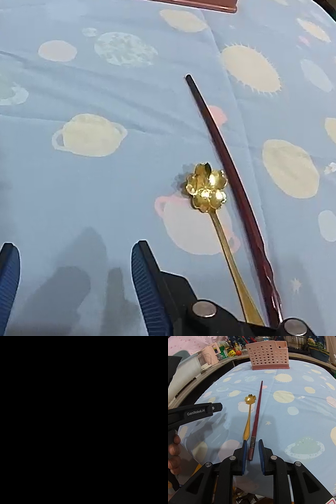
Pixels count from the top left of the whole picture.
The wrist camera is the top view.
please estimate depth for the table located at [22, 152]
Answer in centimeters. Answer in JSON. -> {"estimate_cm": 16.4}
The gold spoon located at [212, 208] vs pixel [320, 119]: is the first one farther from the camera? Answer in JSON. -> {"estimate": false}
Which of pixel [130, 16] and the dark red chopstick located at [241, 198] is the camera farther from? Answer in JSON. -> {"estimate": "pixel [130, 16]"}
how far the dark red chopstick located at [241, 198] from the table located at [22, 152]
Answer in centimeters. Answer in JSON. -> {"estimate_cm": 13.3}
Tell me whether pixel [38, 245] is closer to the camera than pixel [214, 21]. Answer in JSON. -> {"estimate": true}
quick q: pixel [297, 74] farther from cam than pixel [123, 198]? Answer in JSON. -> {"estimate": true}
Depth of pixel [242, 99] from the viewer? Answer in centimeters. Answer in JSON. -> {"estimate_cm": 25.1}
